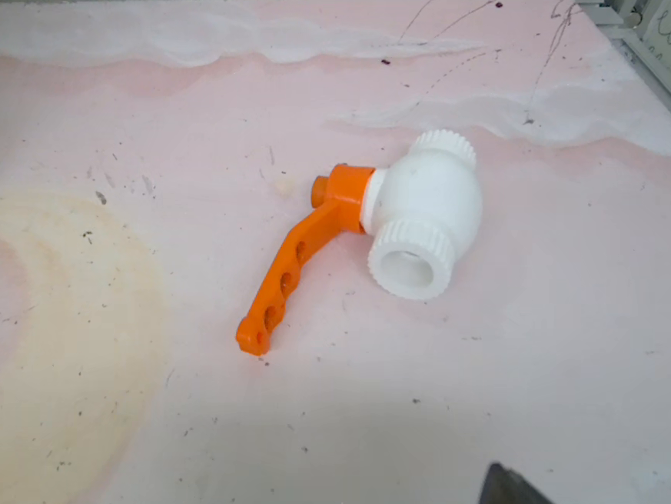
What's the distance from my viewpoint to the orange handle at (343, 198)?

The orange handle at (343, 198) lies at roughly 22.3 cm from the camera.

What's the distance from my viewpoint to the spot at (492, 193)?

The spot at (492, 193) lies at roughly 26.9 cm from the camera.

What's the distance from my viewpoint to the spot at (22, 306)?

The spot at (22, 306) lies at roughly 19.4 cm from the camera.

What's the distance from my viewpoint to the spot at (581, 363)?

The spot at (581, 363) lies at roughly 21.9 cm from the camera.

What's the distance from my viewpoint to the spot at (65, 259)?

The spot at (65, 259) lies at roughly 21.0 cm from the camera.

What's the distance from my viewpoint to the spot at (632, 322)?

The spot at (632, 322) lies at roughly 23.3 cm from the camera.

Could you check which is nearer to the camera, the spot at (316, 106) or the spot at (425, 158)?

Of the spot at (316, 106) and the spot at (425, 158), the one in front from the camera's view is the spot at (425, 158).

